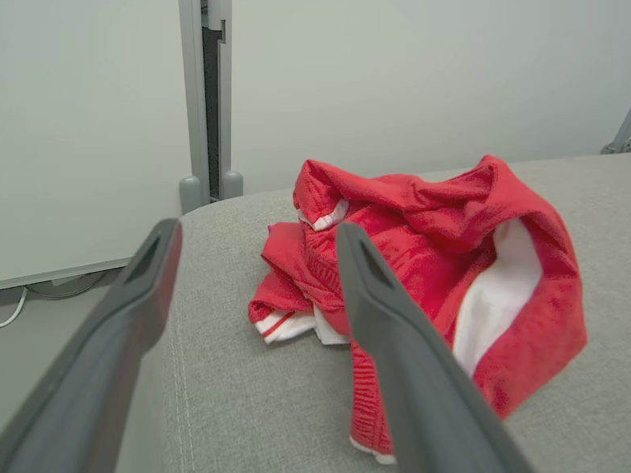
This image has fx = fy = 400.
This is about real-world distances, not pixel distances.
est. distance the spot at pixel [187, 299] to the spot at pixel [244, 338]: 7 centimetres
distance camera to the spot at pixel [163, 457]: 24 centimetres
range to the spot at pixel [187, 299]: 32 centimetres
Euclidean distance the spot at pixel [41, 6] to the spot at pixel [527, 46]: 86 centimetres
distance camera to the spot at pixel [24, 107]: 50 centimetres
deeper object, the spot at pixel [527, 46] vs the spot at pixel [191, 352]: The spot at pixel [527, 46]
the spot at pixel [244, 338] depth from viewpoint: 28 centimetres
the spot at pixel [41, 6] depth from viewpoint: 44 centimetres
